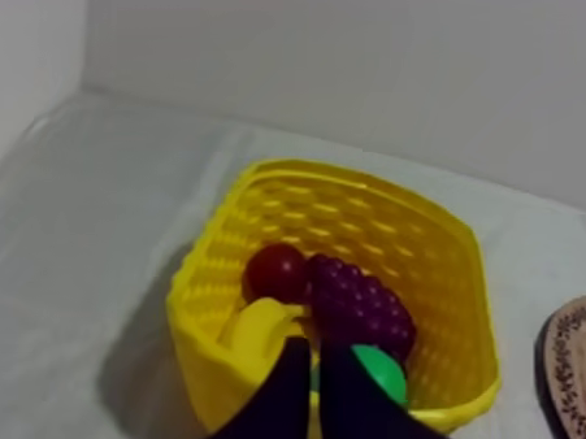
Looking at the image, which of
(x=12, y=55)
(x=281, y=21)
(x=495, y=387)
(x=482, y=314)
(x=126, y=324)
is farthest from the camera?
(x=281, y=21)

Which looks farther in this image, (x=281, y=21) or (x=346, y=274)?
(x=281, y=21)

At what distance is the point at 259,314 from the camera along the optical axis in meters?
0.355

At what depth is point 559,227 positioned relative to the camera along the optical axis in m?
0.648

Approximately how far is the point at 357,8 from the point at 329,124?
173 millimetres

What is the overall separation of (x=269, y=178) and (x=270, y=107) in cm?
34.2

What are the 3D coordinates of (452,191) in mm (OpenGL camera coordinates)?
(220, 39, -671)

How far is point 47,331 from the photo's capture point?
352mm

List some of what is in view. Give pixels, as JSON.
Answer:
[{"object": "pear", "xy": [386, 370]}]

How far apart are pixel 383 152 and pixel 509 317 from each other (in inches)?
12.95

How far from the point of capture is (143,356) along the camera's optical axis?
0.350 metres

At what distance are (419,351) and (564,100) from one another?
48.2cm

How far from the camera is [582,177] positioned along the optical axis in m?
0.692

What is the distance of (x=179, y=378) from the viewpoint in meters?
0.340

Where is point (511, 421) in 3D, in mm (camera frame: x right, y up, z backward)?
(181, -167, -365)

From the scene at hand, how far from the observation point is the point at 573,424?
355 millimetres

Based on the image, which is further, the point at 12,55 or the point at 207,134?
the point at 207,134

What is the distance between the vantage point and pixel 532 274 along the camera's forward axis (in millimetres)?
542
